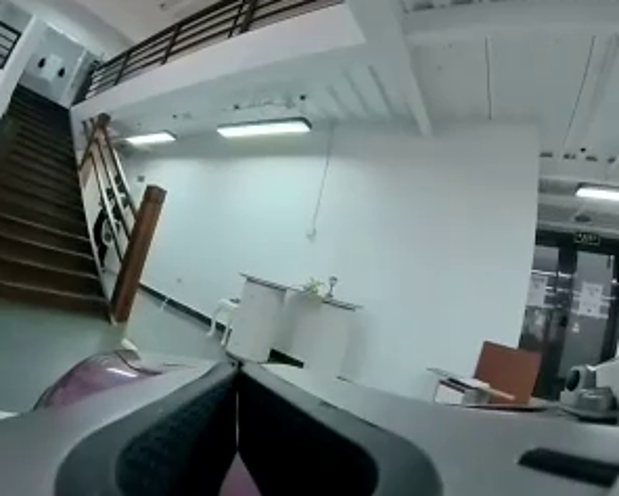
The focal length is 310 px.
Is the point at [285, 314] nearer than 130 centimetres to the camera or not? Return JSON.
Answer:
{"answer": false}
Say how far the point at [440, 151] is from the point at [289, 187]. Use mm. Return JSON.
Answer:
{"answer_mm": 1570}
